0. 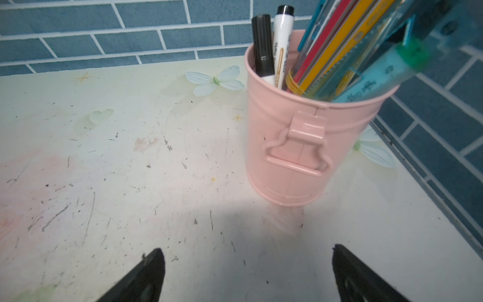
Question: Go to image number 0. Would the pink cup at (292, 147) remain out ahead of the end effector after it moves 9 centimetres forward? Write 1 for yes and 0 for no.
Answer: 0

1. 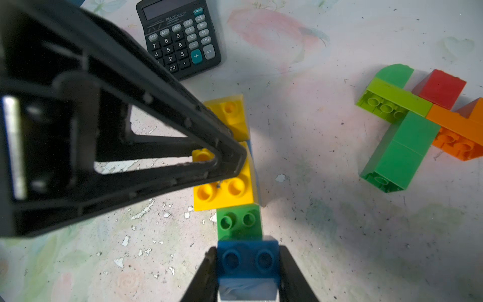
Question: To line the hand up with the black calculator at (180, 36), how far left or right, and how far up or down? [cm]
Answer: It needs 11.2 centimetres left and 12.9 centimetres up.

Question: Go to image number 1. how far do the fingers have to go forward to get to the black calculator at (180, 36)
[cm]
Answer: Around 28.2 centimetres to go.

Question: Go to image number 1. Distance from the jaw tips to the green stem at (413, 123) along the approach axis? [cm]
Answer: 11.9 centimetres ahead.

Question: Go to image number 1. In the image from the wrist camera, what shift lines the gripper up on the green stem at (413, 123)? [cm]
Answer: About 18.2 centimetres right and 3.6 centimetres up.

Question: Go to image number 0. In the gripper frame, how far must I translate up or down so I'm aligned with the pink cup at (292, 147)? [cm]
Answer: The pink cup at (292, 147) is 4.3 centimetres up.

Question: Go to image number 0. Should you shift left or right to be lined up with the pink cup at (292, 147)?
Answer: The pink cup at (292, 147)? right.

